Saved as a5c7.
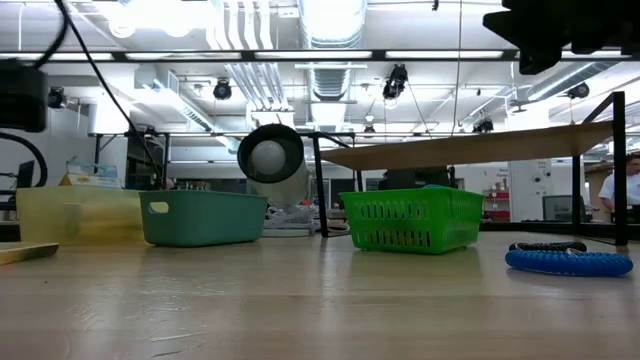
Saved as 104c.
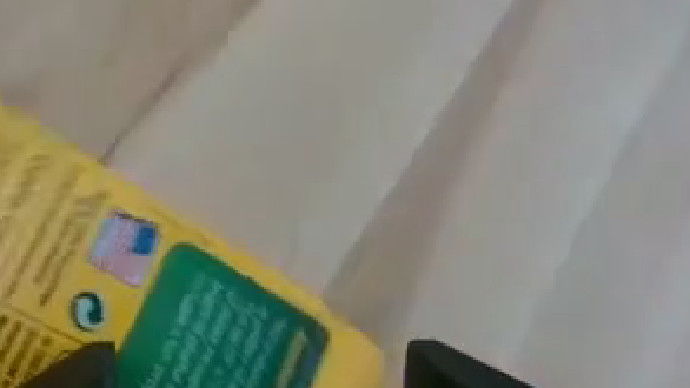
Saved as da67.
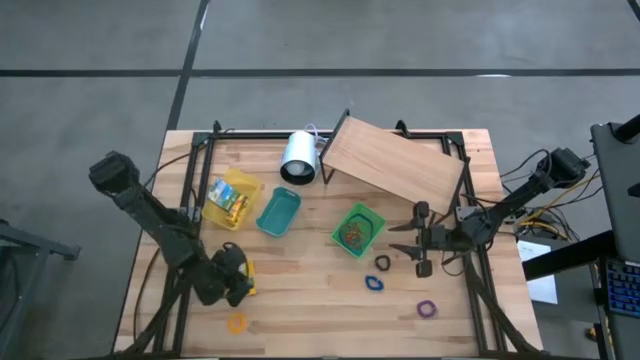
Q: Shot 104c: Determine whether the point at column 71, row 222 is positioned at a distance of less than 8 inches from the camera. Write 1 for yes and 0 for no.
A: 1
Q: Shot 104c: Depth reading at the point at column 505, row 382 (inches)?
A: 3.8 inches
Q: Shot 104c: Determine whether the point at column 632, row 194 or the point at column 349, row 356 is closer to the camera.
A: The point at column 349, row 356
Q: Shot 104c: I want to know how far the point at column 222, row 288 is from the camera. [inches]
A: 4.9 inches
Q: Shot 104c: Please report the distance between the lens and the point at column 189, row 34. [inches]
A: 5.0 inches
